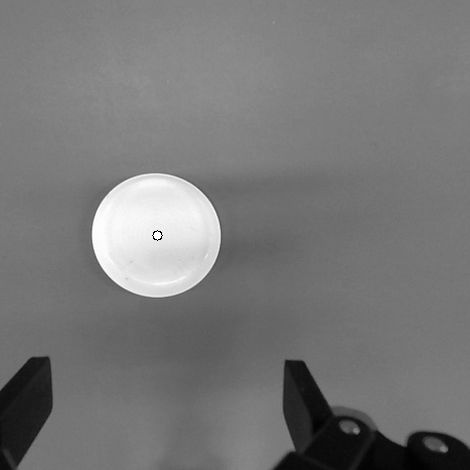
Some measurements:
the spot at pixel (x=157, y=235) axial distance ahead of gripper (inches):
16.7
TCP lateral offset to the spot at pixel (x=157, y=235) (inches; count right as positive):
-1.7
